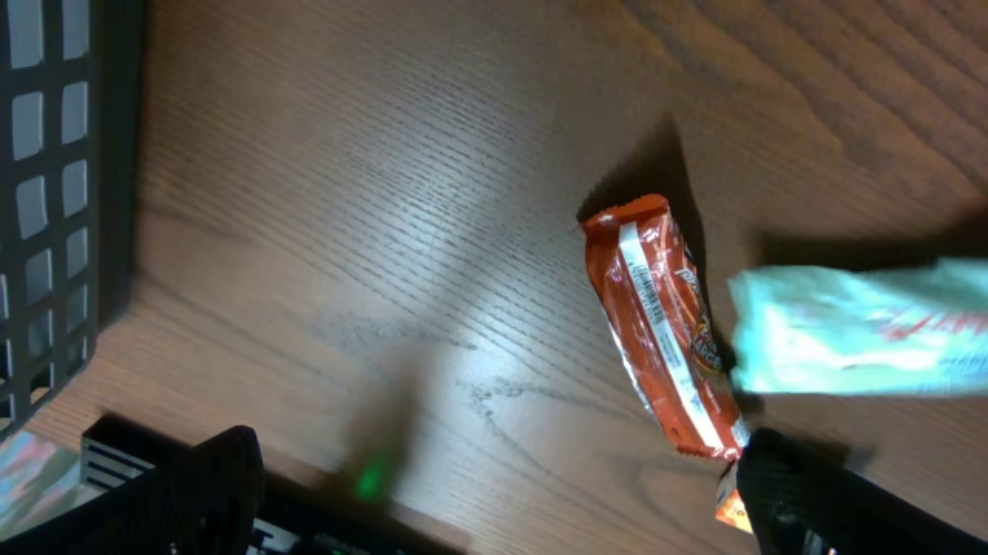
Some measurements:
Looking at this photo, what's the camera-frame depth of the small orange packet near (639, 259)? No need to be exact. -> That's 23 cm.
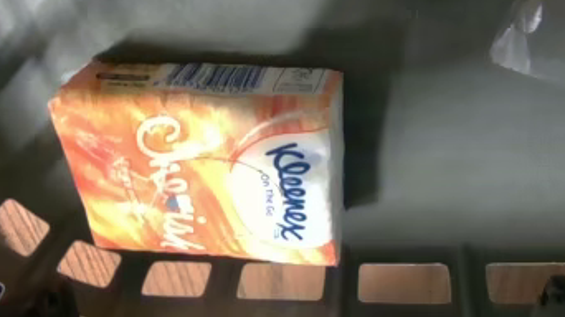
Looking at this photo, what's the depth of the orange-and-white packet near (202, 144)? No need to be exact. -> That's 13 cm.
